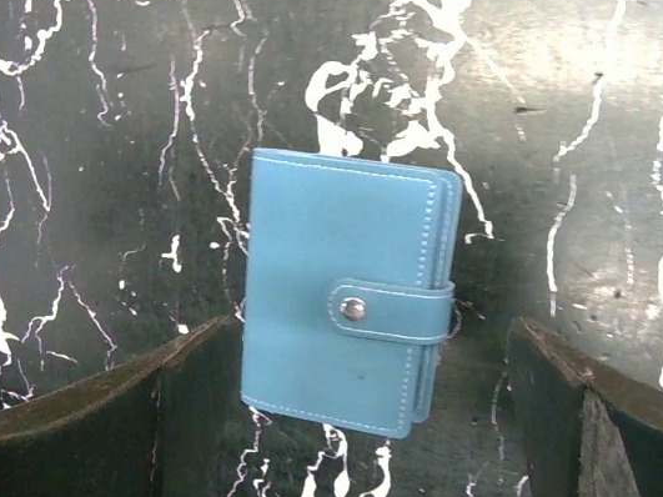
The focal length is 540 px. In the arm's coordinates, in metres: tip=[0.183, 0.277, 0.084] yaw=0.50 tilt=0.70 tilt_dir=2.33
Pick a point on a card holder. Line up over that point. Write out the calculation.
Card holder: at (347, 311)
Spot straight below the gripper: (403, 288)
Offset right in the picture ≈ -0.021 m
Offset up in the picture ≈ -0.010 m
Picture right, in the arm's axes = (cos(yaw), sin(yaw)) = (cos(0.50), sin(0.50)) = (0.878, 0.479)
Picture up, in the arm's axes = (-sin(yaw), cos(yaw)) = (-0.479, 0.878)
Move = offset right × picture right + offset up × picture up = -0.021 × (0.878, 0.479) + (-0.010) × (-0.479, 0.878) = (-0.014, -0.019) m
New position = tip + move = (0.183, 0.277) + (-0.014, -0.019) = (0.169, 0.258) m
Length of the move = √((-0.014)² + (-0.019)²) = 0.024 m
Lined up before moving (within 0.02 m)? 0.024 ≥ 0.02, so no
